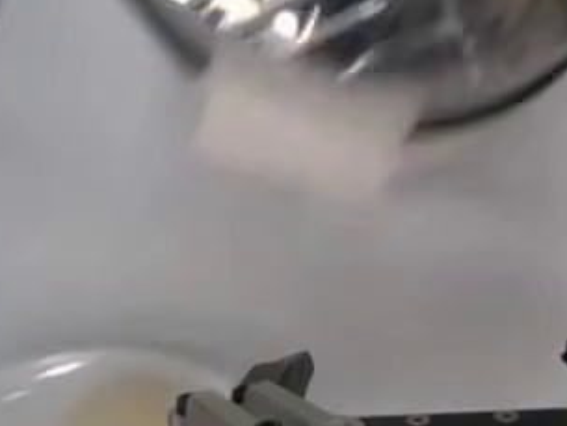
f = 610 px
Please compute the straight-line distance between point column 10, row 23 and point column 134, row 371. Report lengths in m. 0.261 m
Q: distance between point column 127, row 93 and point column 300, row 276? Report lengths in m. 0.180 m
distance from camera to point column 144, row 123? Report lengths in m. 0.466 m
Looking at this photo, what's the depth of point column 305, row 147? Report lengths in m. 0.256 m
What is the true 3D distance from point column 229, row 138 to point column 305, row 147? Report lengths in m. 0.031 m
